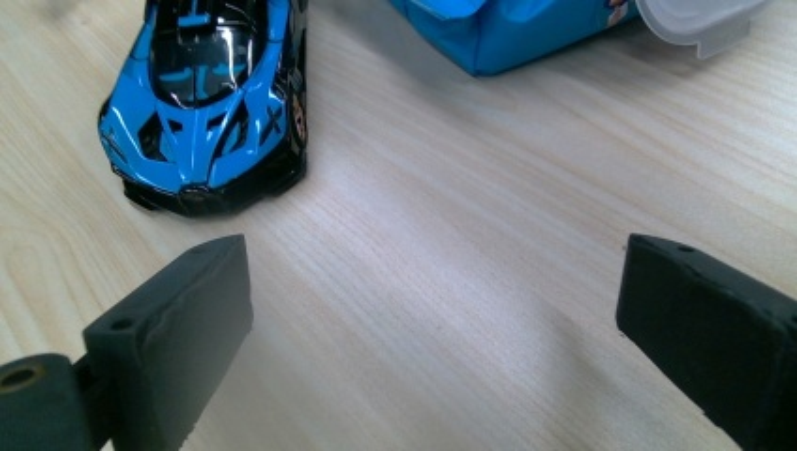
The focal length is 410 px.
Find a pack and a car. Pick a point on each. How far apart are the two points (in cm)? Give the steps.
Pack: pixel (508, 29), depth ≈ 14.8 cm
Car: pixel (207, 100), depth ≈ 14.1 cm
Gap in the image plane ≈ 11.0 cm
Depth gap = 14.8 - 14.1 = 0.7 cm
Straight-line distance = sqrt(gap in the image plane^2 + depth gap^2) = sqrt(11.0^2 + 0.7^2) = 11.0 cm
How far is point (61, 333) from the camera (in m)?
0.127
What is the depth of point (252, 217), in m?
0.144
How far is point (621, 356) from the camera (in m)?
0.112
